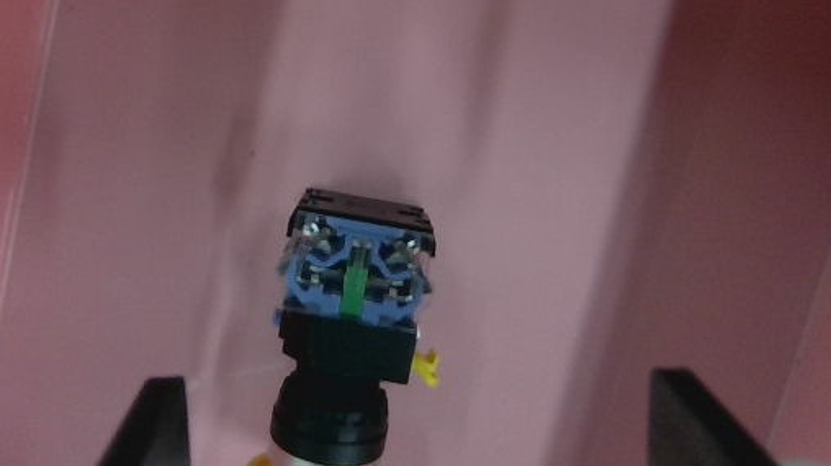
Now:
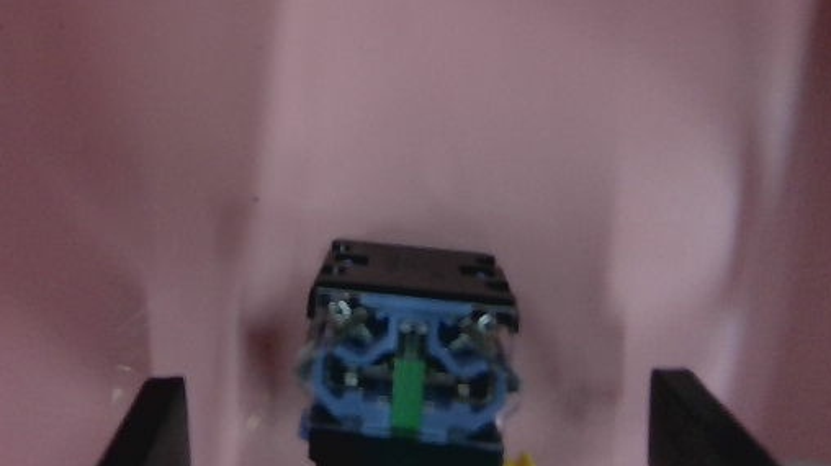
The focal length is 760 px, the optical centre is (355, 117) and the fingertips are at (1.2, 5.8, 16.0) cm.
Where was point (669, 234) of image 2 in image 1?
[550, 202]
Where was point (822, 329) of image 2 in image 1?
[653, 277]
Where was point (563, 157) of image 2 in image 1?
[478, 139]
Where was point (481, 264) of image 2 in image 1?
[413, 210]
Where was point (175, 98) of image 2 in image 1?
[199, 71]
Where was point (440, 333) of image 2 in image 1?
[380, 250]
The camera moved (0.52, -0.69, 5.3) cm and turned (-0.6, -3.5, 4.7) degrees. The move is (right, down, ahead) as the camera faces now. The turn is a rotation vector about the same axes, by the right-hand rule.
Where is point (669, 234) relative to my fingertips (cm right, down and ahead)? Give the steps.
Match in image 1: (550, 202)
Lens distortion: small
Corrected for the turn = (550, 202) rotated by (0.6, 3.5, -4.7) degrees = (606, 177)
Shift in x = 606 − 669 = -63 px
Pixels from centre = 606 − 355 = 251 px
Depth = (focal length × move right − pixels from centre × move ahead) ÷ shift = (760 × 0.52 − 251 × 5.3) ÷ (-63) = (395.2 − 1330.3) ÷ (-63) = -935.1 ÷ (-63) = 14.8 cm
Right of the camera = (x − centre x) × depth ÷ focal length = (669 − 355) × 14.8 ÷ 760 = 6.1 cm
Down from the camera = (y − centre y) × depth ÷ focal length = (234 − 117) × 14.8 ÷ 760 = 2.3 cm
From the fingertips = (right, down, depth) − fingertips = (6.1, 2.3, 14.8) − (1.2, 5.8, 16.0) = (4.9, -3.5, -1.2) cm
Between the fingers? no
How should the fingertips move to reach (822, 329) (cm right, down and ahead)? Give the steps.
Match in image 1: (653, 277)
Lens distortion: small
Corrected for the turn = (653, 277) rotated by (0.6, 3.5, -4.7) degrees = (719, 245)
Shift in x = 719 − 822 = -103 px
Pixels from centre = 719 − 355 = 364 px
Depth = (focal length × move right − pixels from centre × move ahead) ÷ shift = (760 × 0.52 − 364 × 5.3) ÷ (-103) = (395.2 − 1929.2) ÷ (-103) = -1534 ÷ (-103) = 14.9 cm
Right of the camera = (x − centre x) × depth ÷ focal length = (822 − 355) × 14.9 ÷ 760 = 9.2 cm
Down from the camera = (y − centre y) × depth ÷ focal length = (329 − 117) × 14.9 ÷ 760 = 4.2 cm
From the fingertips = (right, down, depth) − fingertips = (9.2, 4.2, 14.9) − (1.2, 5.8, 16.0) = (8.0, -1.6, -1.1) cm
Between the fingers? no
